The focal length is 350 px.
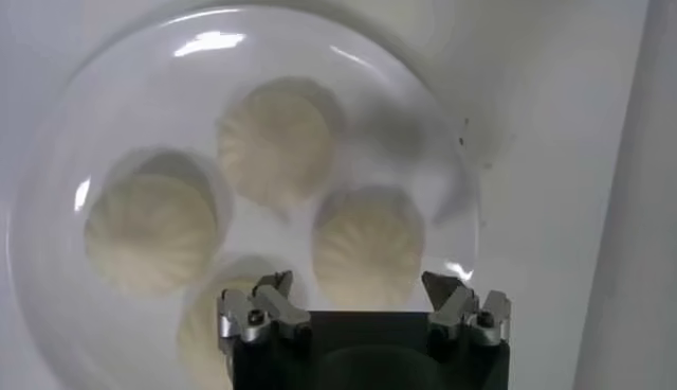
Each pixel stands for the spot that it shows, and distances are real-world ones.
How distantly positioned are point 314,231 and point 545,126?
0.214 metres

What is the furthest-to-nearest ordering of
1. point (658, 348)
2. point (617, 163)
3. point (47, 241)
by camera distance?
1. point (617, 163)
2. point (658, 348)
3. point (47, 241)

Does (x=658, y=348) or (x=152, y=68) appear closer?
(x=152, y=68)

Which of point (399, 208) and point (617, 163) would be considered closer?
point (399, 208)

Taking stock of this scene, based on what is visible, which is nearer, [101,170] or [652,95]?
[101,170]

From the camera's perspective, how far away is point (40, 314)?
0.242 meters

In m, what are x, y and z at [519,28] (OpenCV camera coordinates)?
(0.146, -0.140, 0.286)

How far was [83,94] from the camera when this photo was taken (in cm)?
22.1

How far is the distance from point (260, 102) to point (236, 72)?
0.028 meters

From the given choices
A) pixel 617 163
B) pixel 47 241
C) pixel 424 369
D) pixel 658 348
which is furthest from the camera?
pixel 617 163

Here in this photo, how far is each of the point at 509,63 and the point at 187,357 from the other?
0.327 meters

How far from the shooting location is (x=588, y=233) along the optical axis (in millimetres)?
312

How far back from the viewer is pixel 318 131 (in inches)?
9.61

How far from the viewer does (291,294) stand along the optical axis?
0.887 ft

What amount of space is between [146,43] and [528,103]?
291 mm

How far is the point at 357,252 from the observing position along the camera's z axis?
27.3 cm

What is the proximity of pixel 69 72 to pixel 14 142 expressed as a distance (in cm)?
5.9

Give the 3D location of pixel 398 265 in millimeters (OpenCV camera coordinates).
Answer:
(44, 52, 278)

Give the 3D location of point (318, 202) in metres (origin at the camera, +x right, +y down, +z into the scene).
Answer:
(-0.018, 0.003, 0.266)

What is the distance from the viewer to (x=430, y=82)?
0.278m

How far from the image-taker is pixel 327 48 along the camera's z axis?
0.246 metres

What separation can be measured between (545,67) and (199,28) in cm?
27.2

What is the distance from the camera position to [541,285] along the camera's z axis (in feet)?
1.012
